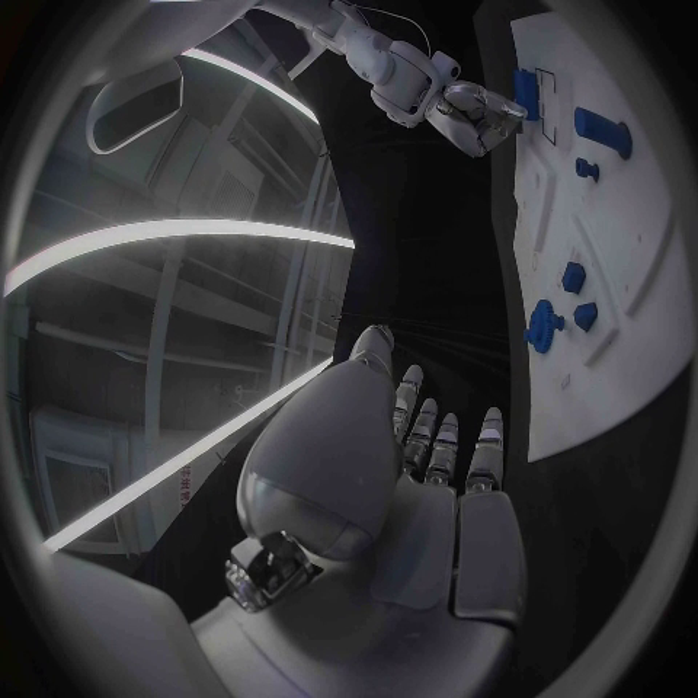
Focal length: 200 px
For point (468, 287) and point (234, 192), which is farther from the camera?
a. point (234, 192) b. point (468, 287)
a.

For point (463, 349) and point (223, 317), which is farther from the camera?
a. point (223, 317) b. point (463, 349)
a.

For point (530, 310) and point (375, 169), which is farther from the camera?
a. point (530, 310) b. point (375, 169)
b.

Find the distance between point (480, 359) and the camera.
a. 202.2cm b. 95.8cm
b.

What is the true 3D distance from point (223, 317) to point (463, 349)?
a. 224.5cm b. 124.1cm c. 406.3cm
a.

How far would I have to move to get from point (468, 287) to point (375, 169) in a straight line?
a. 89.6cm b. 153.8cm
a.

